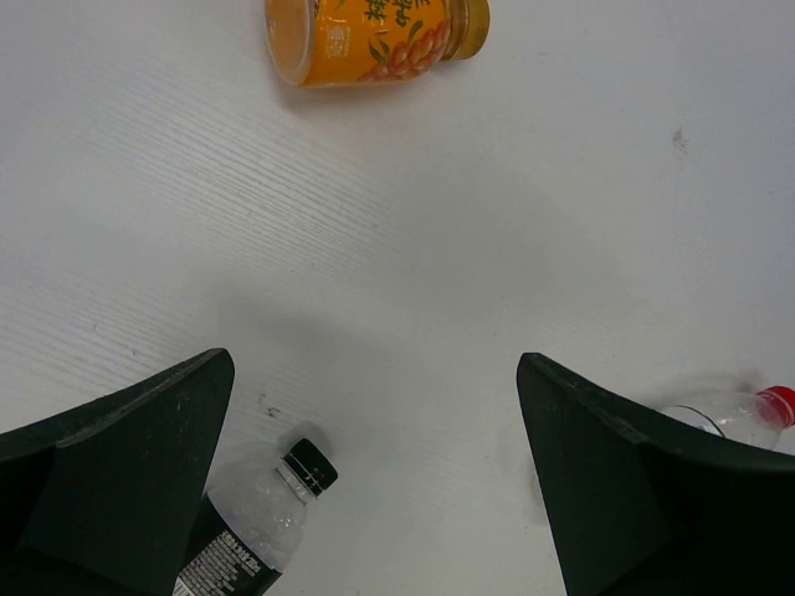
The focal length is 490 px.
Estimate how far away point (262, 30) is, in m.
0.268
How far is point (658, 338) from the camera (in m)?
0.378
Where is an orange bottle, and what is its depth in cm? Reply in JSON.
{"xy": [373, 35], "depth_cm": 22.7}
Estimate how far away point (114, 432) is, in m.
0.088
